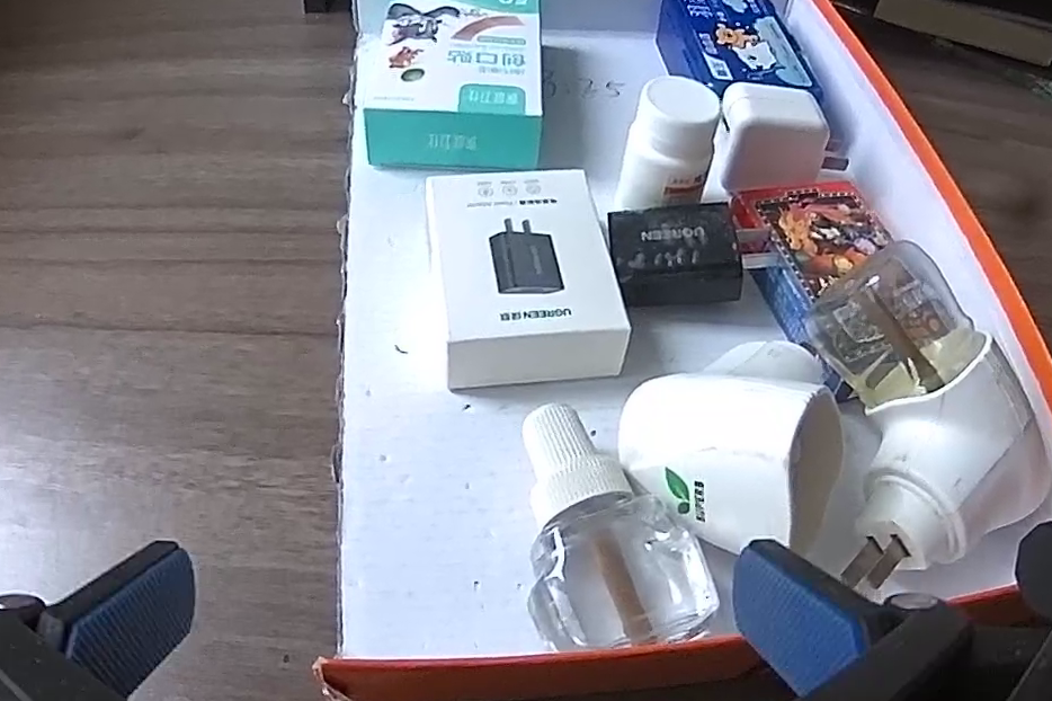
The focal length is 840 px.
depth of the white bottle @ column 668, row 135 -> approx. 27.8 centimetres
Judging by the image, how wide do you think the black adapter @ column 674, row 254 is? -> approx. 4.5 centimetres
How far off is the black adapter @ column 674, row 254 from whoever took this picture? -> approx. 27.9 centimetres
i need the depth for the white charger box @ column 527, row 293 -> approx. 26.4 centimetres
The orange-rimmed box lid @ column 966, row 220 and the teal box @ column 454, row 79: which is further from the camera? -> the teal box
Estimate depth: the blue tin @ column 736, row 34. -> approx. 35.3 centimetres
